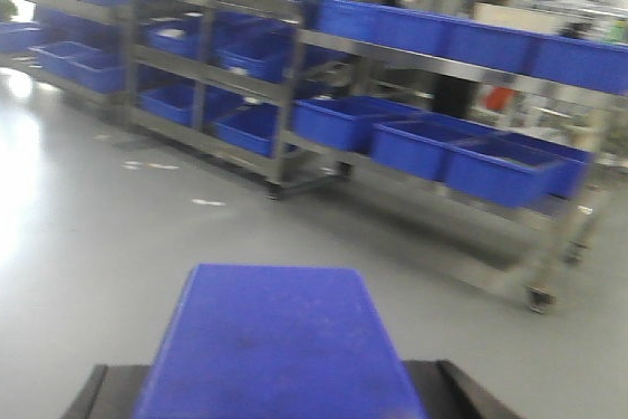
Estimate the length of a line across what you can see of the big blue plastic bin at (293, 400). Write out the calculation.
Real size ≈ 4.1 cm
Edges: (138, 400), (418, 400)
Apparent size = 418 − 138 = 280 px
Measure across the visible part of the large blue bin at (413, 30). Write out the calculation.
Real size ≈ 28.5 cm
Edges: (375, 24), (445, 36)
Apparent size = √((445 − 375)² + (36 − 24)²) = 71 px
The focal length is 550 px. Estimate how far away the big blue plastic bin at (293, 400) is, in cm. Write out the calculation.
Distance = focal length × real size ÷ apparent size = 550 × 4.1 ÷ 280 = 8.1 cm
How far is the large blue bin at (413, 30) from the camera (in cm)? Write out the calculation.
Distance = focal length × real size ÷ apparent size = 550 × 28.5 ÷ 71 = 220.8 cm
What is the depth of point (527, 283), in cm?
236.3
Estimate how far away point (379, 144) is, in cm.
226.8
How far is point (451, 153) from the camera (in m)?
2.100
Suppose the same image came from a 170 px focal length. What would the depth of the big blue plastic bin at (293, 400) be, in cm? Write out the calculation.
Distance = focal length × real size ÷ apparent size = 170 × 4.1 ÷ 280 = 2.5 cm
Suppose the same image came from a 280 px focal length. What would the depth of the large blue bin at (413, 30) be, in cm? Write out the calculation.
Distance = focal length × real size ÷ apparent size = 280 × 28.5 ÷ 71 = 112.4 cm
